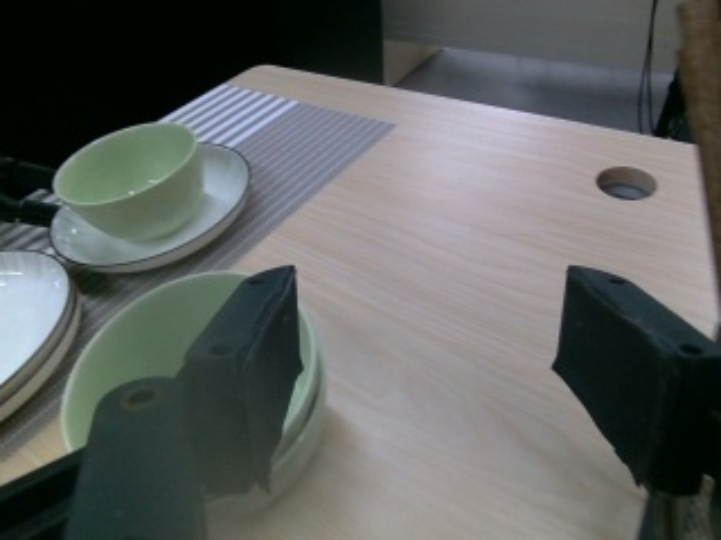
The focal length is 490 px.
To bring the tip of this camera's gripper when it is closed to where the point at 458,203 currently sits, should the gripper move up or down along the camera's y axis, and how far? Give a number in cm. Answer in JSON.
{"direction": "up", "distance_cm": 6.7}

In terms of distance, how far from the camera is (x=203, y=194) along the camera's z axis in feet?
1.592

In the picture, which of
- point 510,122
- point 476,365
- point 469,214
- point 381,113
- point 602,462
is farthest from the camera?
point 381,113

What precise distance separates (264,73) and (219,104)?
3.89 inches

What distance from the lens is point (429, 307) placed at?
0.350 m

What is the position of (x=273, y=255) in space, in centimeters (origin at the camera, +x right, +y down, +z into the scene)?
(-7.3, -1.2, 41.8)

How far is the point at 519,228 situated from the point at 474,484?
21.3 cm

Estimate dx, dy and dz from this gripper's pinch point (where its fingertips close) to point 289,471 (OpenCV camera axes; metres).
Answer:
(-0.049, 0.089, 0.125)

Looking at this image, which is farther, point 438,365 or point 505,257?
point 505,257

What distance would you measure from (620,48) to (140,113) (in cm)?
143.8

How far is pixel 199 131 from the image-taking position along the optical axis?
604 mm

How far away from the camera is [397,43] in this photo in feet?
6.523

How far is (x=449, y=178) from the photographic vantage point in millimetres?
457

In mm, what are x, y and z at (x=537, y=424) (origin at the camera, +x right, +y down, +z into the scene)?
(102, 89, 275)

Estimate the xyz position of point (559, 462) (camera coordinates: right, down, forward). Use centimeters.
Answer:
(10.8, 10.4, 25.8)

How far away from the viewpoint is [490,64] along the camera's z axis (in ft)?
6.904

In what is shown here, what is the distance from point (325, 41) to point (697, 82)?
5.282 ft

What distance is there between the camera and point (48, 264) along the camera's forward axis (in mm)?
397

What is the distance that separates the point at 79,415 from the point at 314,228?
245 mm

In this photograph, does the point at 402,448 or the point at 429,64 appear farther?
the point at 429,64

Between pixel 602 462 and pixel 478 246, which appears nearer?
pixel 602 462

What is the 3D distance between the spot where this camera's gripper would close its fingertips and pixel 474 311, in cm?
23.9

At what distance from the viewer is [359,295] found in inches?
14.56

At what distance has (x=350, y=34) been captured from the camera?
1520mm

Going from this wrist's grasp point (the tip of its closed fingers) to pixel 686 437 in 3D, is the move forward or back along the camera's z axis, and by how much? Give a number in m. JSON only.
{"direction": "back", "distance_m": 0.042}

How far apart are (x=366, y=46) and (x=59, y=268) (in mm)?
1351

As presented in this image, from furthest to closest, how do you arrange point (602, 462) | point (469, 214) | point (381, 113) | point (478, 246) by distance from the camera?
point (381, 113), point (469, 214), point (478, 246), point (602, 462)
